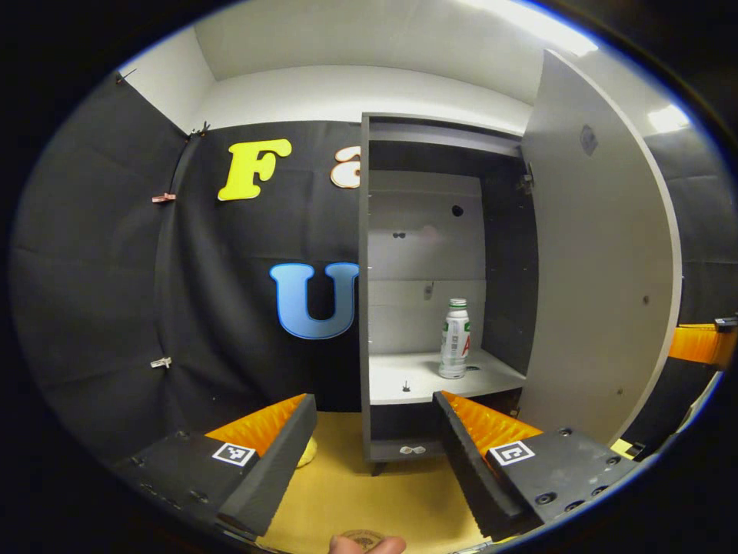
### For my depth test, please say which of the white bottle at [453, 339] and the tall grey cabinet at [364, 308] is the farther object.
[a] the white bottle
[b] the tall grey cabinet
a

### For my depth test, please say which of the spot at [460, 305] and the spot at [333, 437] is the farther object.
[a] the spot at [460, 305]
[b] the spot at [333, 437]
b

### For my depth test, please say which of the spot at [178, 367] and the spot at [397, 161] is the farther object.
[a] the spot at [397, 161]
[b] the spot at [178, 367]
b

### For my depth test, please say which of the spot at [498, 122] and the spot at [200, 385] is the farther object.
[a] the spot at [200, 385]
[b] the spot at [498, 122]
b

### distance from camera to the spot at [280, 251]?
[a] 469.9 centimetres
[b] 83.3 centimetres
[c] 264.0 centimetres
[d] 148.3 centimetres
b

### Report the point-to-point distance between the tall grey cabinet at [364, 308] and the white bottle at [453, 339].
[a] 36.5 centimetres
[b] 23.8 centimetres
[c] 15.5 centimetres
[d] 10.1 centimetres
b

